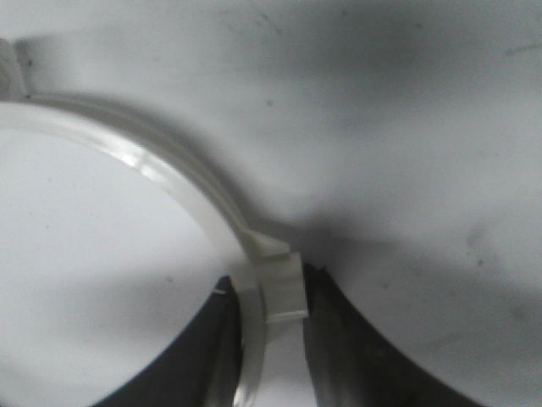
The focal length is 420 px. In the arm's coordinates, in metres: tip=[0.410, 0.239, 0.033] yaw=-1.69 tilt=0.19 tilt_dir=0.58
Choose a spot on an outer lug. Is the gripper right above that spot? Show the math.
Outer lug: at (279, 284)
Going straight down, the gripper lands at: (279, 308)
Gap right in the picture: about 0.001 m
Gap up in the picture: about 0.008 m
Picture right, in the arm's axes = (cos(yaw), sin(yaw)) = (cos(-1.69), sin(-1.69)) = (-0.119, -0.993)
Picture up, in the arm's axes = (-sin(yaw), cos(yaw)) = (0.993, -0.119)
Move = gap right * picture right + gap up * picture up = 0.001 * (-0.119, -0.993) + 0.008 * (0.993, -0.119) = (0.008, -0.002) m
New position = tip + move = (0.410, 0.239) + (0.008, -0.002) = (0.418, 0.237) m
Distance to move = sqrt(0.008^2 + (-0.002)^2) = 0.008 m
Lined up (within 0.02 m)? 0.008 < 0.02, so yes
